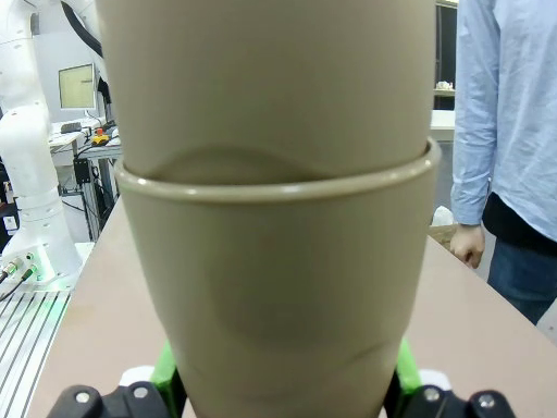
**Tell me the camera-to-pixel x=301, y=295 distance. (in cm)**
6.7 cm

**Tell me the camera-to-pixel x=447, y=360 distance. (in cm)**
38.8 cm

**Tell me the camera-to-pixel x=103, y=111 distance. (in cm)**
298.4 cm

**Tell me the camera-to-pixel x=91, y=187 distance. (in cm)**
232.4 cm

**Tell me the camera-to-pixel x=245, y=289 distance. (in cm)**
6.6 cm

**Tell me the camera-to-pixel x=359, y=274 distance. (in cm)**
6.8 cm

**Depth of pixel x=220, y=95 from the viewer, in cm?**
5.4 cm

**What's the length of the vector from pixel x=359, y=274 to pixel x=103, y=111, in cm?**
336.9 cm

